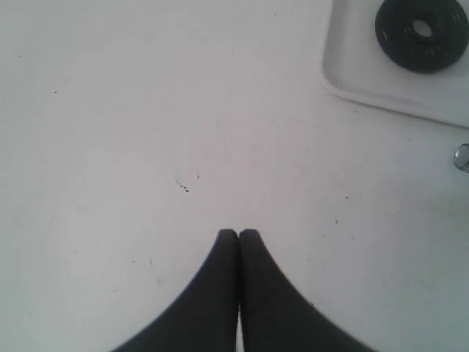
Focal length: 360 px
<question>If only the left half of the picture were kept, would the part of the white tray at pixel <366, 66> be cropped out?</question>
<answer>Yes.</answer>
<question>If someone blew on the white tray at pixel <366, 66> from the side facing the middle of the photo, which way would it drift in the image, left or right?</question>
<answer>Right.</answer>
